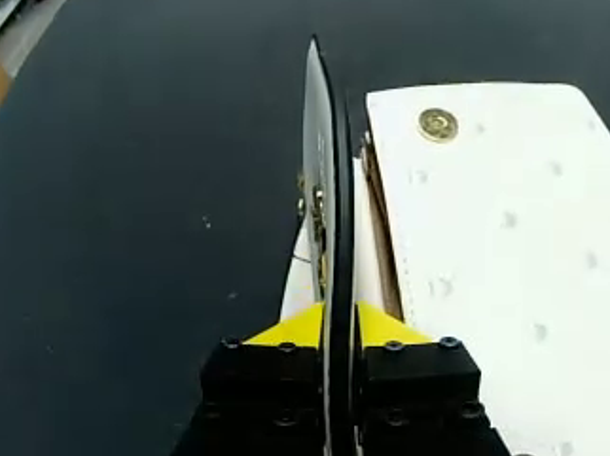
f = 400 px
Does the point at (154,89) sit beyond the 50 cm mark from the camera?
no

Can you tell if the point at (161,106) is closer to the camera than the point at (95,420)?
no

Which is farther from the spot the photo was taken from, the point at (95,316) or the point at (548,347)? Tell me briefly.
It's the point at (95,316).

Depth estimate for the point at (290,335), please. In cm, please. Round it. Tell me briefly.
About 10 cm.

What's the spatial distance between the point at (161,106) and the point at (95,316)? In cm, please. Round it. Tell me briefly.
About 17 cm, straight-line.

